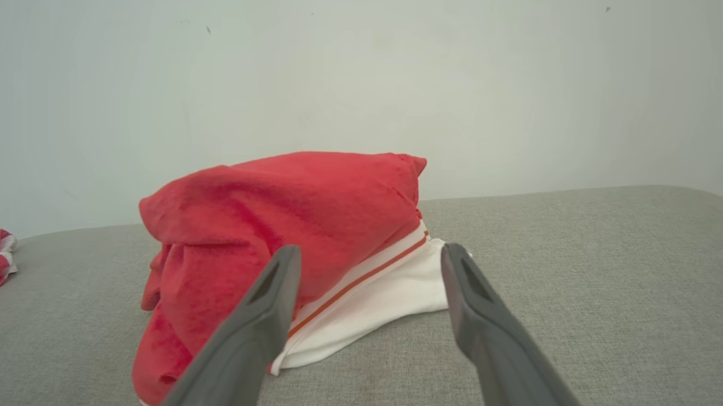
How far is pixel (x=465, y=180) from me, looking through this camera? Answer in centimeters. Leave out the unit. 60
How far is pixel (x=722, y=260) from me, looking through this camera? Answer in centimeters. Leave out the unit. 26
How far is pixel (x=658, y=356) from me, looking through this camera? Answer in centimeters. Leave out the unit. 19
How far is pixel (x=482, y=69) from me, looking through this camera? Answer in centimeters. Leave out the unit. 54
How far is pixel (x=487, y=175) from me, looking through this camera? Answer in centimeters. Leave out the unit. 59
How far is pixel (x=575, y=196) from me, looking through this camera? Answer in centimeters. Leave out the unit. 41
